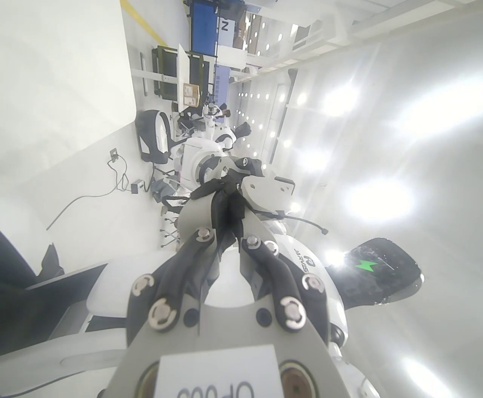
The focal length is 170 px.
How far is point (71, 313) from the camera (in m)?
0.560
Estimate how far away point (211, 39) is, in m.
4.574
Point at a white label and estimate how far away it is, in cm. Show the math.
Pixel: (245, 372)
Edge pixels: (158, 371), (278, 371)
Size in the image = 278 − 158 = 120 px
Physical size ≈ 3.5 cm
Distance = focal length × physical size / size in the image = 170 × 3.5 / 120 = 5.0 cm
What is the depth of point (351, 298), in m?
0.499
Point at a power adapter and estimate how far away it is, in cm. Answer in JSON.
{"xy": [138, 185], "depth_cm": 215.1}
